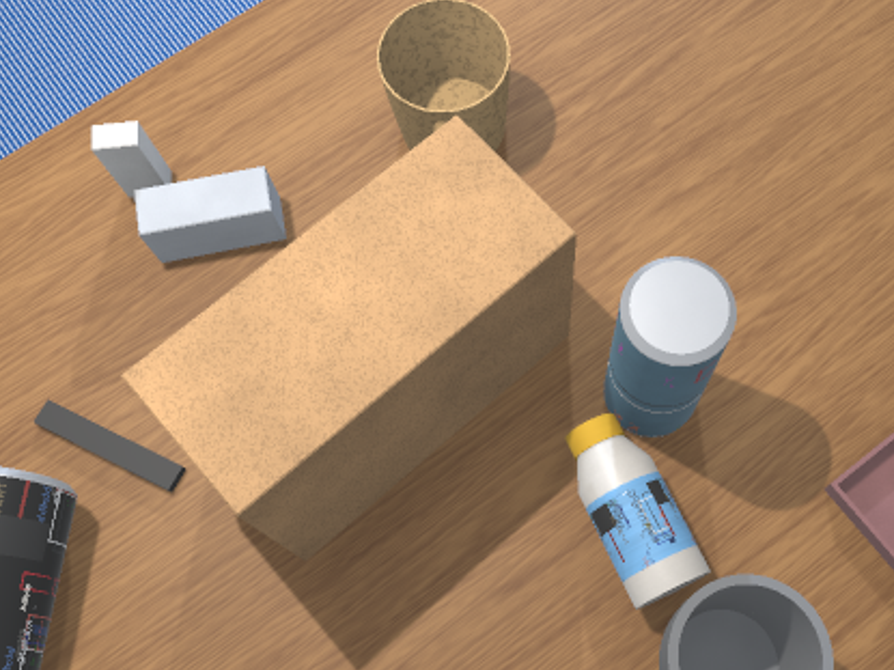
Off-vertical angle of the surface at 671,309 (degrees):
90
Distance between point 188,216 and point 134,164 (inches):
1.9
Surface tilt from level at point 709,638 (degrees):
0
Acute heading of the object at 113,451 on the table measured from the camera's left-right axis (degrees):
28
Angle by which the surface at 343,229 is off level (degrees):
0
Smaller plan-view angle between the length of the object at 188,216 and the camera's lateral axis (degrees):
10
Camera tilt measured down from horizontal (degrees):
69
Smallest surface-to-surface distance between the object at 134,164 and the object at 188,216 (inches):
0.6
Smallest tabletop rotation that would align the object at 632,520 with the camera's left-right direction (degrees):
66
